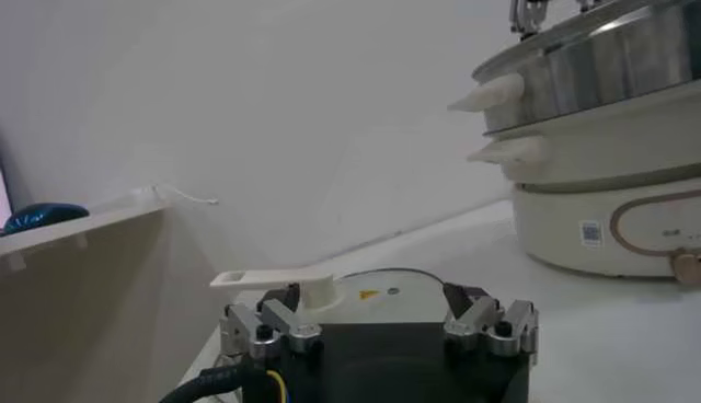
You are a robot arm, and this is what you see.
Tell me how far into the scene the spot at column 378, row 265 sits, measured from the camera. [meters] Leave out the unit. 0.580
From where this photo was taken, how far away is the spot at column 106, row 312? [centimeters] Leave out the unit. 72.2
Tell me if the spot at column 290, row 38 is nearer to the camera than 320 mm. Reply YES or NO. NO
